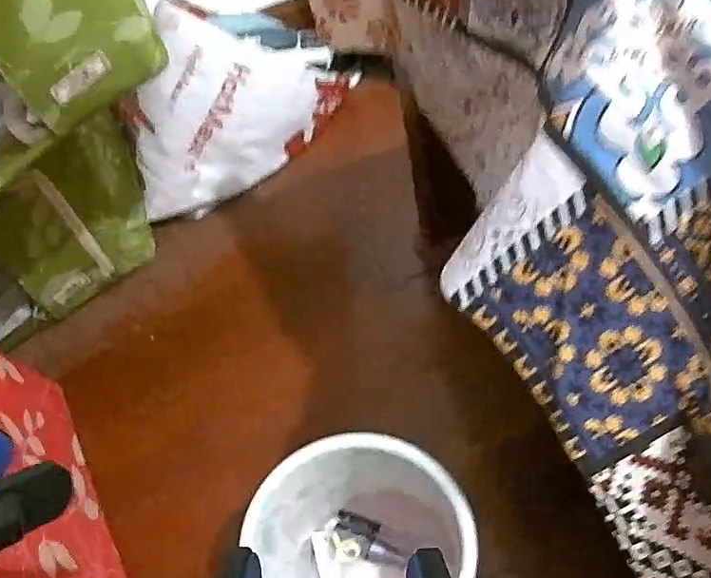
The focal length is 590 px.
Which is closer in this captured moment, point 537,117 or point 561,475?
point 537,117

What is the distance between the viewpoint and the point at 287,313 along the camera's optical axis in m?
0.74

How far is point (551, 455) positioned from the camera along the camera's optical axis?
59.6 centimetres

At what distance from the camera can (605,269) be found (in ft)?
0.89

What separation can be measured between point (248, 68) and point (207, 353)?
37.9 cm

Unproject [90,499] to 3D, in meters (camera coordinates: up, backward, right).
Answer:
(-0.242, -0.622, -0.320)

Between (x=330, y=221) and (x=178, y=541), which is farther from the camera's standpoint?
(x=330, y=221)

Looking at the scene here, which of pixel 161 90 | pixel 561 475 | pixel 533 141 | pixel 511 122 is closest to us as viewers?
pixel 533 141

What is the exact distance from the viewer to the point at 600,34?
23.4cm

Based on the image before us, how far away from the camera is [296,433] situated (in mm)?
656

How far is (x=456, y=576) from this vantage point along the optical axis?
390 millimetres

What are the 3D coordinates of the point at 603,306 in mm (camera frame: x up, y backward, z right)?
(-4, -277, 124)

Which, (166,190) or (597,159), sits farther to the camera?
(166,190)

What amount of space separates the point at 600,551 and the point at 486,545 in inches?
4.95

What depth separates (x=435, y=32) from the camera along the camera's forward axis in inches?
14.37

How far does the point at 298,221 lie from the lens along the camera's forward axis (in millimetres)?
806

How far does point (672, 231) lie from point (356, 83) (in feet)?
2.49

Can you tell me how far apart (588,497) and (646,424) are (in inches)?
13.36

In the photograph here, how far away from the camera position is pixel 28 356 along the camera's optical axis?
778mm

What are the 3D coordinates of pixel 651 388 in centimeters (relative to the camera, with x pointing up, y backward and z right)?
(-4.4, -27.3, 15.3)

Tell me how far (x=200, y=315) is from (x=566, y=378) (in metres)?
0.56

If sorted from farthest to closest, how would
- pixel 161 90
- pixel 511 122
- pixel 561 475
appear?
1. pixel 161 90
2. pixel 561 475
3. pixel 511 122

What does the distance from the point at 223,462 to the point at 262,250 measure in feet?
0.96
